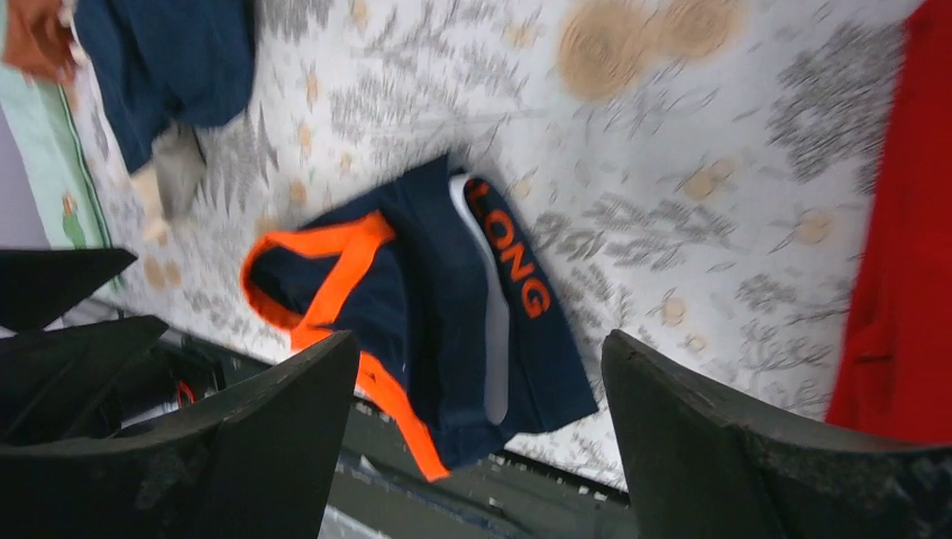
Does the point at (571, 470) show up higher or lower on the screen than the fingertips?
lower
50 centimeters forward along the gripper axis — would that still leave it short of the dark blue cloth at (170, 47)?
no
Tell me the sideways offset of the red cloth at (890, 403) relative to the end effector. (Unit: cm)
15.2 centimeters to the right
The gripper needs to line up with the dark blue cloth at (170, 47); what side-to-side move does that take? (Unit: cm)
22.7 centimeters to the left
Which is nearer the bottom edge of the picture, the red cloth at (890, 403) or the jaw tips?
the red cloth at (890, 403)
